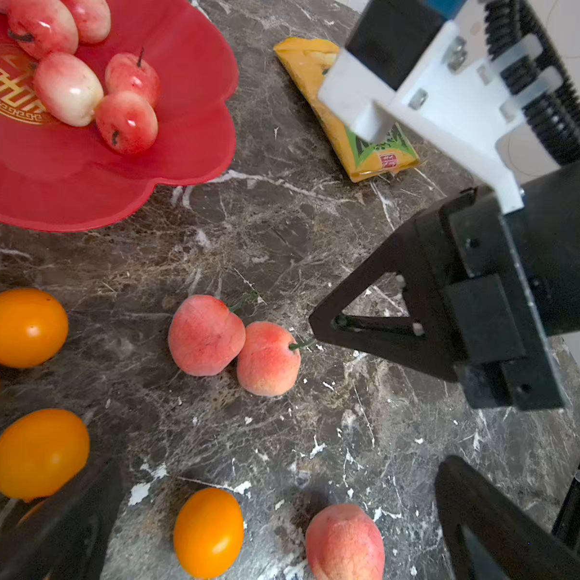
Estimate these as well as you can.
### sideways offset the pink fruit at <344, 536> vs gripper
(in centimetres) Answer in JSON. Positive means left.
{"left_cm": -3.5}

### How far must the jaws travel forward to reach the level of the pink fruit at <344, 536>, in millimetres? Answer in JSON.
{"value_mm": 35}

